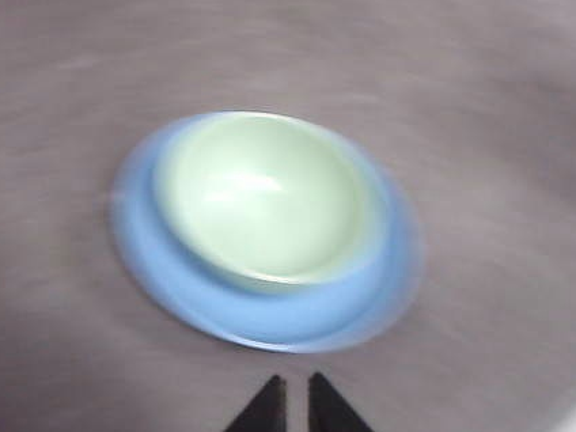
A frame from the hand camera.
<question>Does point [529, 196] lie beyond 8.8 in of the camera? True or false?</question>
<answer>true</answer>
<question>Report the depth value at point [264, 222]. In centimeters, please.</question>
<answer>44.7 cm</answer>
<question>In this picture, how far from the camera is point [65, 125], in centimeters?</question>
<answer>46.5 cm</answer>
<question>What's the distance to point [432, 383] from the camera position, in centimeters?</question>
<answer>39.5 cm</answer>
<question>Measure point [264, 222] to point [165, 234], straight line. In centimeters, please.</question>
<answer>7.5 cm</answer>
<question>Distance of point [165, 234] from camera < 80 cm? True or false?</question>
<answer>true</answer>
